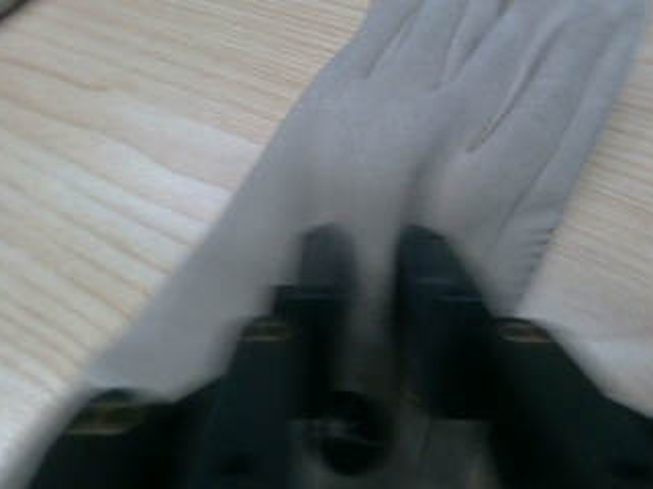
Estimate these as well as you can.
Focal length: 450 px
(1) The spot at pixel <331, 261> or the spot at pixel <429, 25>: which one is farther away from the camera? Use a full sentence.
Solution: Ranking the spot at pixel <331, 261> and the spot at pixel <429, 25> by depth, the farther comes out as the spot at pixel <429, 25>.
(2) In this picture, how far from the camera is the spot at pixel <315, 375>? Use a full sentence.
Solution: From where the picture was taken, the spot at pixel <315, 375> is about 7.5 cm away.
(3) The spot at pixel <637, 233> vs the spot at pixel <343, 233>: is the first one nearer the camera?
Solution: no
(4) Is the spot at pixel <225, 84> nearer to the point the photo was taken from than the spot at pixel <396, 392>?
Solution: no
